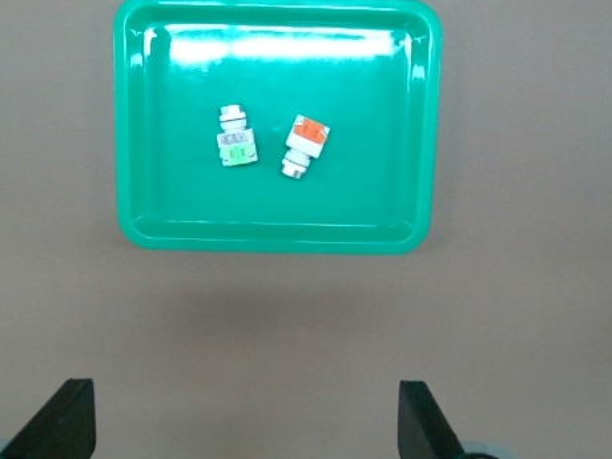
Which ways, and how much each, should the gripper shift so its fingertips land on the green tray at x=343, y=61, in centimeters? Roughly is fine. right 8, up 17, forward 40
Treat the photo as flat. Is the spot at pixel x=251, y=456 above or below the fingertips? below
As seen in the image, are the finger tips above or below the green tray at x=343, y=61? below
